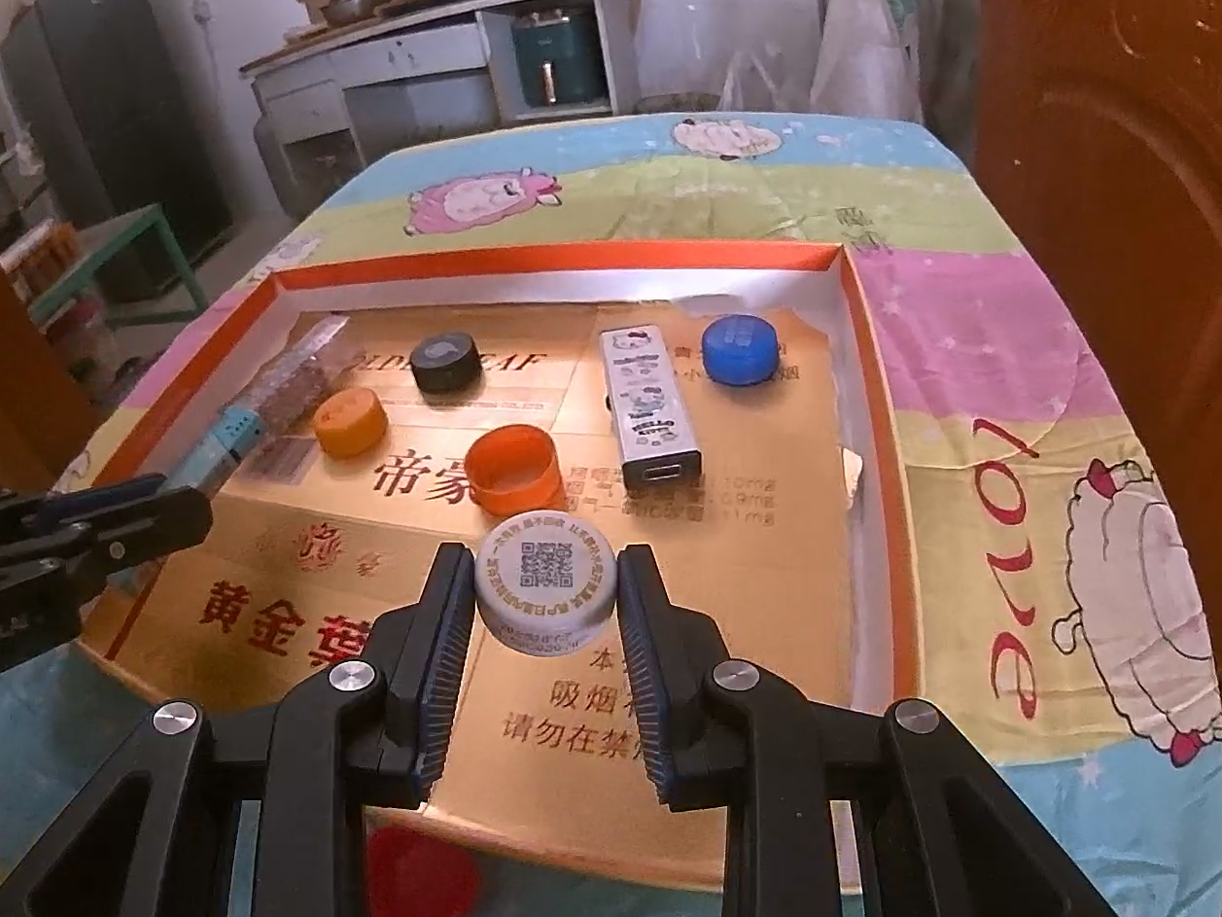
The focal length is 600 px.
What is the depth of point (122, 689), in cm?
16.3
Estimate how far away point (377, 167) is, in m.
0.547
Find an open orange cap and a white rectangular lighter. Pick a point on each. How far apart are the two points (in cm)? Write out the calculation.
Open orange cap: at (513, 470), depth ≈ 19.3 cm
White rectangular lighter: at (649, 411), depth ≈ 19.4 cm
Difference in the image plane ≈ 4.8 cm
Depth difference = 19.4 - 19.3 = 0.1 cm
Distance = √(difference in the image plane² + depth difference²) = √(4.8² + 0.1²) = 4.8 cm
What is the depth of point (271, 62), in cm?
153.0
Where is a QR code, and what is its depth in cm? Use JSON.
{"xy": [544, 574], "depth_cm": 11.6}
